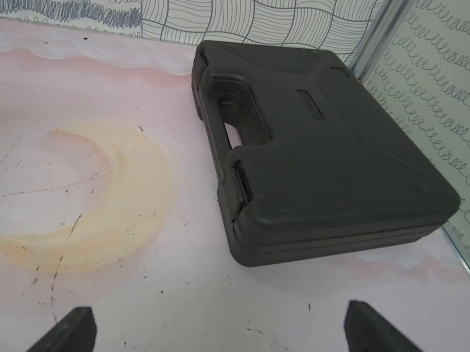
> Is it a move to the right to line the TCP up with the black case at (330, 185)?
yes
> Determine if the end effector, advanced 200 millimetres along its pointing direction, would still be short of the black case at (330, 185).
no
